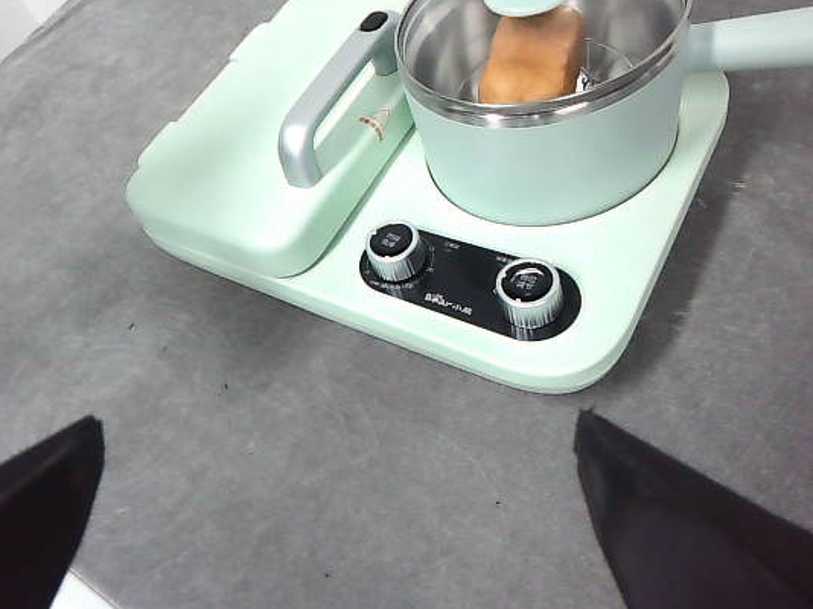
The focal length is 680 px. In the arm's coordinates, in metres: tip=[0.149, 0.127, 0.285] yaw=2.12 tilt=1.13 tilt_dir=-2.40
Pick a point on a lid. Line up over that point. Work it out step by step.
Lid: pixel (544, 15)
Where the gripper would land: below the picture
Offset right in the picture ≈ 0.074 m
Offset up in the picture ≈ 0.285 m
Picture right, in the arm's axes = (cos(yaw), sin(yaw)) = (cos(2.12), sin(2.12)) = (-0.522, 0.853)
Picture up, in the arm's axes = (-sin(yaw), cos(yaw)) = (-0.853, -0.522)
Move = offset right * picture right + offset up * picture up = 0.074 * (-0.522, 0.853) + 0.285 * (-0.853, -0.522) = (-0.282, -0.086) m
New position = tip + move = (0.149, 0.127) + (-0.282, -0.086) = (-0.133, 0.041) m
Length of the move = sqrt((-0.282)^2 + (-0.086)^2) = 0.295 m
Lined up to begin with (within 0.02 m)? 0.295 >= 0.02, so no
